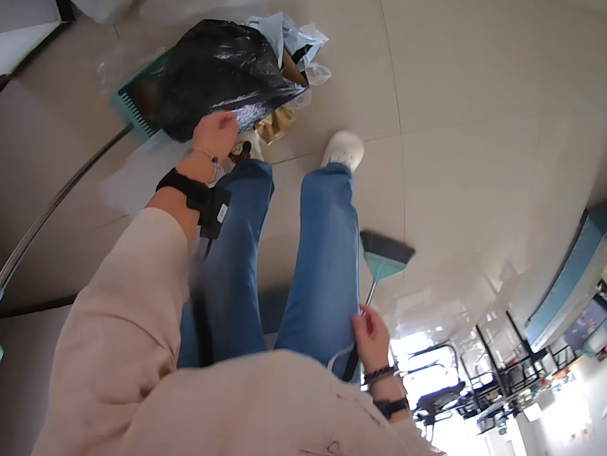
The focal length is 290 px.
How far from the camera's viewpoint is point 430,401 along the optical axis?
160.5 cm

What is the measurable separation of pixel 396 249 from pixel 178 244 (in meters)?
1.05

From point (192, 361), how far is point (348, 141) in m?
0.71

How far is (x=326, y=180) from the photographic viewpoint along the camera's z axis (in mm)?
748

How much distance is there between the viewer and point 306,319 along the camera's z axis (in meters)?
0.50

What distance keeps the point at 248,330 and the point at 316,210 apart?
0.31 metres

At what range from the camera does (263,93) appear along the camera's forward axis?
610 mm

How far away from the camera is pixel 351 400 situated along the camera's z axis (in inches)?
9.16

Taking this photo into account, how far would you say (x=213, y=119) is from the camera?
1.192 feet

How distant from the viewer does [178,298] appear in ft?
0.81

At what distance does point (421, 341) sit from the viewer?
2.18m

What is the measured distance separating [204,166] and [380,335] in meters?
0.37

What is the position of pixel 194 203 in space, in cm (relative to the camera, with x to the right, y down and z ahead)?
(-12.4, -2.9, 31.1)

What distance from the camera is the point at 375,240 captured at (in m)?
1.13

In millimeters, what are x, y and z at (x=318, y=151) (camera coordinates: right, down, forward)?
(50, -251, 911)

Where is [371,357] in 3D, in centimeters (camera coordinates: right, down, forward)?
(10.8, 20.1, 40.7)
